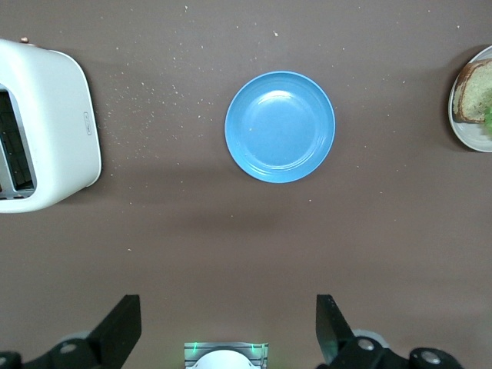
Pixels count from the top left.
Question: side-to-side offset of the blue plate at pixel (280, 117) from fingertips
Answer: Right: 69 mm

Question: vertical distance from gripper axis to the blue plate (gripper frame)?
Answer: Up: 157 mm

Question: how much further forward from fingertips to the blue plate
Answer: 394 mm

